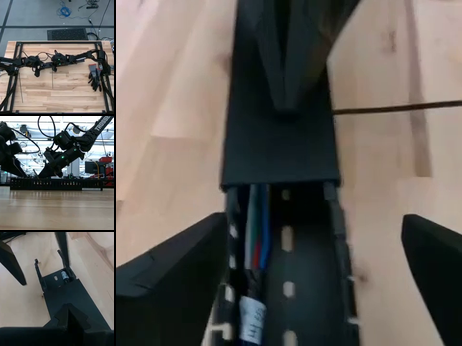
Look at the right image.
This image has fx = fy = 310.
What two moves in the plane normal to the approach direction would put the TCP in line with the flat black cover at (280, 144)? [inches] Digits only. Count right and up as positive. [-0.6, 0.9]
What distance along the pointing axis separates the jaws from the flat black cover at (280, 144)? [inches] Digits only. 1.2
